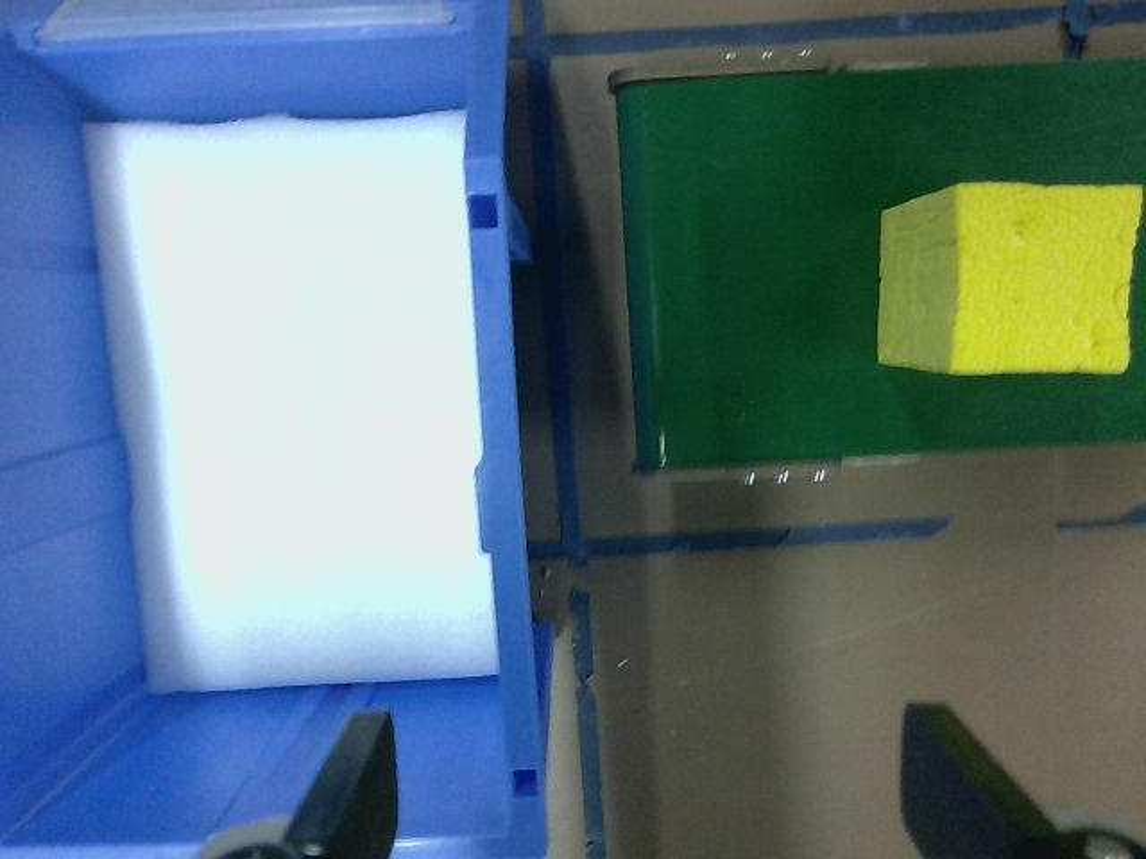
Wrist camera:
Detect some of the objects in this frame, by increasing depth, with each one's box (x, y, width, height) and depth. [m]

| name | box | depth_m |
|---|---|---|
| yellow foam block | [877, 183, 265, 191] | 0.260 |
| green box | [616, 61, 530, 408] | 0.313 |
| blue plastic bin | [0, 0, 550, 859] | 0.331 |
| white foam sheet | [86, 113, 412, 578] | 0.357 |

